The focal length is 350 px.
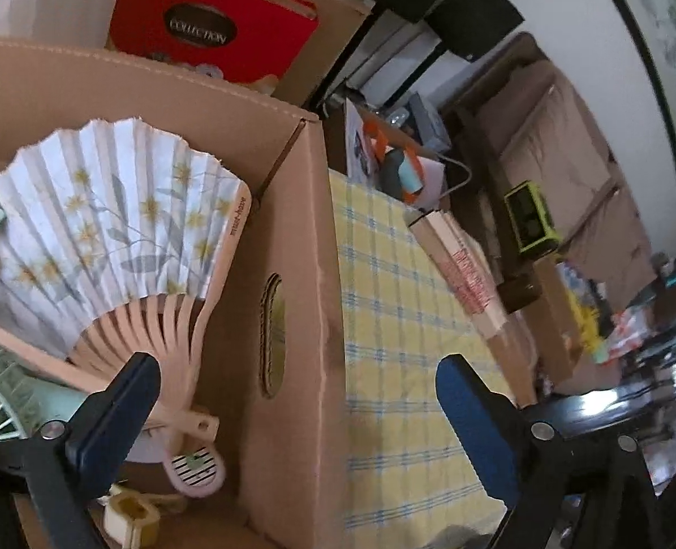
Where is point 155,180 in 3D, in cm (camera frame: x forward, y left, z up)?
(16.7, 9.9, 5.2)

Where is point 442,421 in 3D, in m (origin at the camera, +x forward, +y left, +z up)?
(0.309, -0.104, -0.143)

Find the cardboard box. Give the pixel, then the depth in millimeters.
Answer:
(300, 256), 162 millimeters

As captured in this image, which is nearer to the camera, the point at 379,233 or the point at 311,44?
the point at 379,233

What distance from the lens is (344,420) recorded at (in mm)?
120

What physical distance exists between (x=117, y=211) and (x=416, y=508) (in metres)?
0.32

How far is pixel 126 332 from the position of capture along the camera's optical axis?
0.478ft

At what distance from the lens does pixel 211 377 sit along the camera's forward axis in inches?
7.95

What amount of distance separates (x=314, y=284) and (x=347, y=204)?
221 mm

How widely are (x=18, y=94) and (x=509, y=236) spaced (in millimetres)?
783

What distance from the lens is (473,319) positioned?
1.331 ft

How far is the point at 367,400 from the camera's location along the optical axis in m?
0.27

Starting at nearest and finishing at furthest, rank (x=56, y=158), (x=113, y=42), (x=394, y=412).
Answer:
(x=56, y=158) → (x=394, y=412) → (x=113, y=42)

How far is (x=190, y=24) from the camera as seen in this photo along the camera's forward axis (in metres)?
0.38

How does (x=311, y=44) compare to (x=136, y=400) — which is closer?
(x=136, y=400)

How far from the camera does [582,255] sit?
1249 mm

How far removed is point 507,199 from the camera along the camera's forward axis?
70.4cm

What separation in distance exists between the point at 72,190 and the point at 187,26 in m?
0.40
